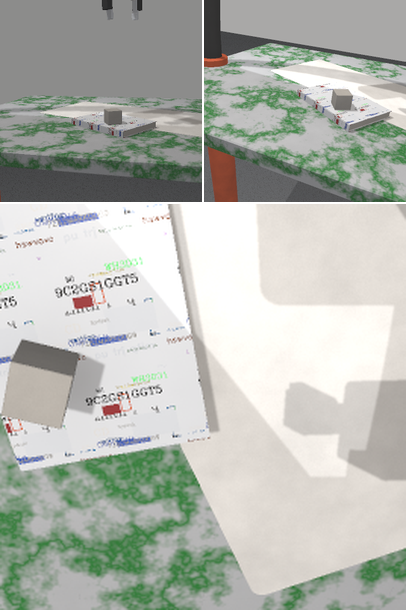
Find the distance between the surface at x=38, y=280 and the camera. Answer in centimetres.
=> 32.3 cm
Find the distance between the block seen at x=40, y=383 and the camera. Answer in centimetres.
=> 31.5 cm
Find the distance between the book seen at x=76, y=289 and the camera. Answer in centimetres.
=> 32.7 cm
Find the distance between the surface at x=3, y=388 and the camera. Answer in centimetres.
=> 34.9 cm
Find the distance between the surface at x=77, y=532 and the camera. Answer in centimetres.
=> 41.8 cm
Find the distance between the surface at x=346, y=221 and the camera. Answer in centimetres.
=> 33.7 cm
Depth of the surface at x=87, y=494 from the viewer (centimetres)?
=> 40.5 cm
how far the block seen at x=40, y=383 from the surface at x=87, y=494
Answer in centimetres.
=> 11.3 cm
